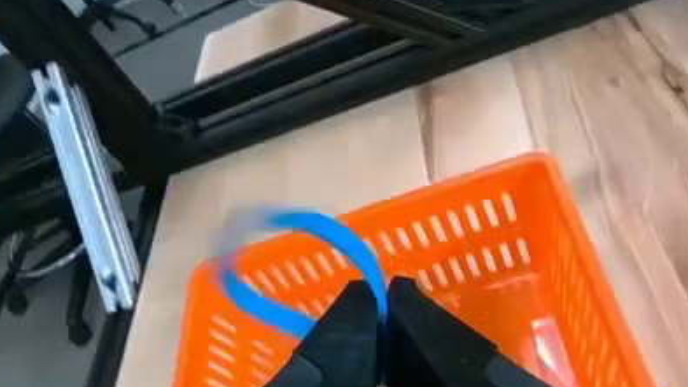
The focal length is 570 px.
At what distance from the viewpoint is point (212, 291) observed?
238 mm

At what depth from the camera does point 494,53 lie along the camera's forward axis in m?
0.339

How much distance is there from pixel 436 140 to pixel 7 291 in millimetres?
2052

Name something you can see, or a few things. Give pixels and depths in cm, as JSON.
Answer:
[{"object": "orange basket", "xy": [496, 249], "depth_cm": 22.7}]

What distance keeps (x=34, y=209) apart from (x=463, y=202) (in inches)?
14.09

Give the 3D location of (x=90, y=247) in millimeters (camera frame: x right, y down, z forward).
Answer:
(-154, 33, 339)

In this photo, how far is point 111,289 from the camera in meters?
0.338

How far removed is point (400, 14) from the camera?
32.3 cm

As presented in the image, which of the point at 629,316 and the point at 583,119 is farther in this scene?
the point at 583,119

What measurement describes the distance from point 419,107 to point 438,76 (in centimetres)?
2.6

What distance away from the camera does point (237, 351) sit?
0.776ft

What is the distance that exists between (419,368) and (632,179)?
0.692 feet

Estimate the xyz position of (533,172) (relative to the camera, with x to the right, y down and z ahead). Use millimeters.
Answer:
(67, -7, 204)

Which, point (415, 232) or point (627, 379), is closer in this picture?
point (627, 379)

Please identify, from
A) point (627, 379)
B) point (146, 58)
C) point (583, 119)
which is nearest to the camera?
point (627, 379)

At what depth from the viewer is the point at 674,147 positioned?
0.823ft

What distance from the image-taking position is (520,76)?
12.63 inches

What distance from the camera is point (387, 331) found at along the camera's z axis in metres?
0.089
